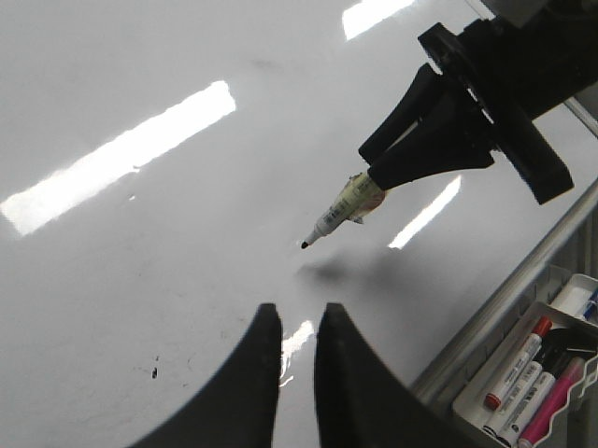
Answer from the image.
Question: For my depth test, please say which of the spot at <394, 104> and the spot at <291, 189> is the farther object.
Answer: The spot at <394, 104>.

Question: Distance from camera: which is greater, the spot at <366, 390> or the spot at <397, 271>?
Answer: The spot at <397, 271>.

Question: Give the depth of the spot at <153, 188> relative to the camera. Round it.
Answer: 36 cm.

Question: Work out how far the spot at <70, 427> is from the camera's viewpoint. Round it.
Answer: 28 cm.

